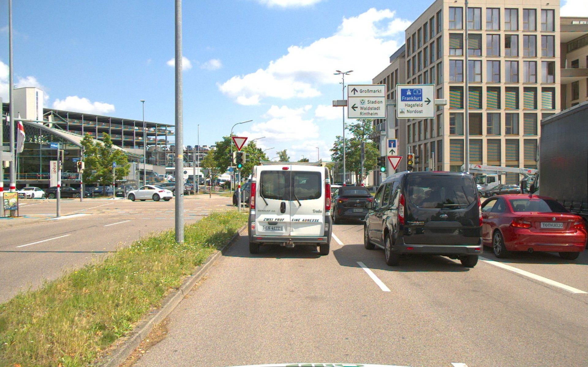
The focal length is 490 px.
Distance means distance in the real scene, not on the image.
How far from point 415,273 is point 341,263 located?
1.61 metres

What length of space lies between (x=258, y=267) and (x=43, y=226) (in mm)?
13740

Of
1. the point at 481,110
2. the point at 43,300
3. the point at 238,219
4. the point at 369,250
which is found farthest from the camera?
the point at 481,110

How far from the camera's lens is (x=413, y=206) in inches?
364

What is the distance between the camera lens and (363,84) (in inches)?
1052

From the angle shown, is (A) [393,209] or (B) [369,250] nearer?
(A) [393,209]

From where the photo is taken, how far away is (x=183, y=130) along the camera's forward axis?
439 inches

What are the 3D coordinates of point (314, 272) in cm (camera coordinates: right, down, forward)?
(29, 158, 890)

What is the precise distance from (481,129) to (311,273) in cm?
6614

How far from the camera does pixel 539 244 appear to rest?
34.7 ft

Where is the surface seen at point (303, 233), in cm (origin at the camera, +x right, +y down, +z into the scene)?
(10, 108, 1049)

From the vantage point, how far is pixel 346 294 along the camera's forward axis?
23.5 ft

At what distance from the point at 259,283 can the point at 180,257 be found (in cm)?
160

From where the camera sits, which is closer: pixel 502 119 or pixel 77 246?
pixel 77 246

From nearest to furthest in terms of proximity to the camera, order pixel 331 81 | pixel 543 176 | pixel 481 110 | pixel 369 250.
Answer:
pixel 369 250 < pixel 543 176 < pixel 331 81 < pixel 481 110

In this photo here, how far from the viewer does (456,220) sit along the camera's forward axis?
9165mm

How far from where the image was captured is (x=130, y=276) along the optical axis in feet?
22.4

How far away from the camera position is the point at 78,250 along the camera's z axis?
1208 cm

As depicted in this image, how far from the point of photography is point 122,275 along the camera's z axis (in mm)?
7636

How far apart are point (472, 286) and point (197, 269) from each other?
437 cm

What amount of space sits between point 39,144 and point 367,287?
7385 cm

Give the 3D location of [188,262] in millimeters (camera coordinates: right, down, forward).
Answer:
(-1904, 1357, 8556)

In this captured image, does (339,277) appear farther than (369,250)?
No
